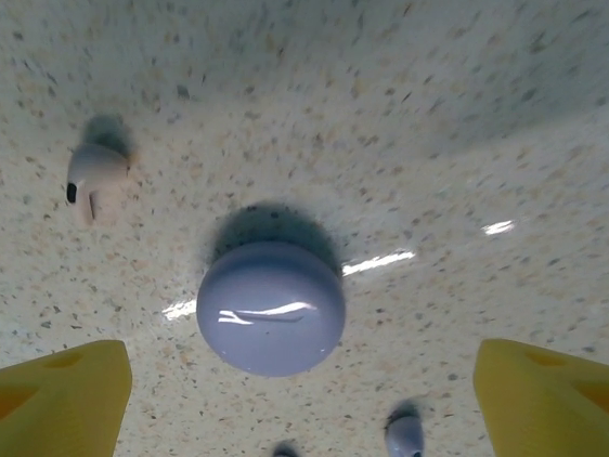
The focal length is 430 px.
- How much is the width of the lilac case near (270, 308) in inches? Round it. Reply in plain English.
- 2 inches, roughly.
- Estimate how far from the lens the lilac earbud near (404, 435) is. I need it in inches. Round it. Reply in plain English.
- It's about 7 inches away.
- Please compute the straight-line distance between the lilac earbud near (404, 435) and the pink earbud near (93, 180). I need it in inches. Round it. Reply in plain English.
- About 6 inches.
